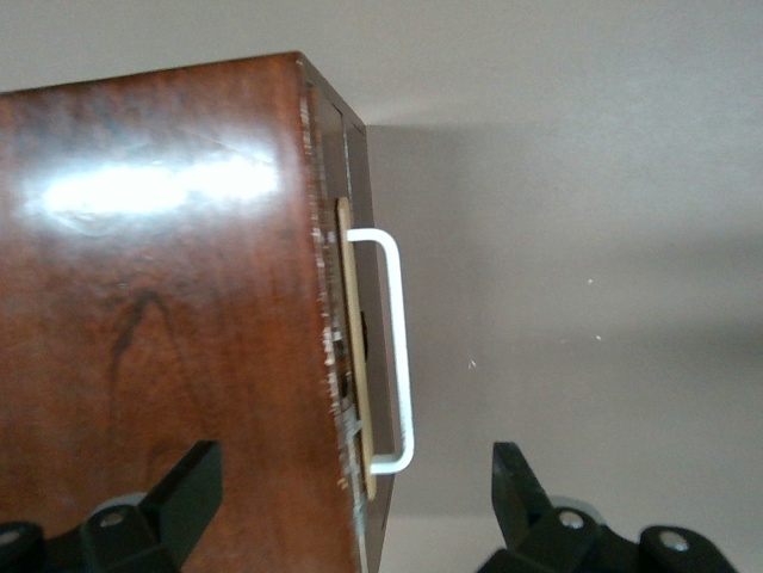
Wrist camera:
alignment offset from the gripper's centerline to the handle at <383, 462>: right by 0.3 in and down by 2.4 in
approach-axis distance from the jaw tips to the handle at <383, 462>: 5.2 in
